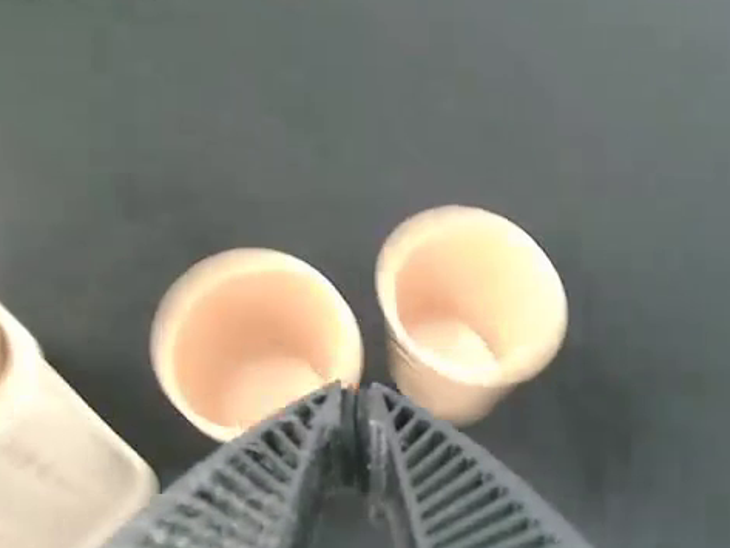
### dist the spot at pixel (571, 230) to the spot at pixel (533, 544) in cm?
around 31.5cm

### Can you tell if the spot at pixel (533, 544) is closer to the camera than the spot at pixel (565, 468)?
yes

### the spot at pixel (176, 507) vs the spot at pixel (301, 47), which is further away
the spot at pixel (301, 47)

### closer one? the spot at pixel (185, 459) / the spot at pixel (571, 230)
the spot at pixel (185, 459)

### Tell me the distance from the viewpoint to the spot at pixel (190, 513). I need it in cm.
around 9.6cm

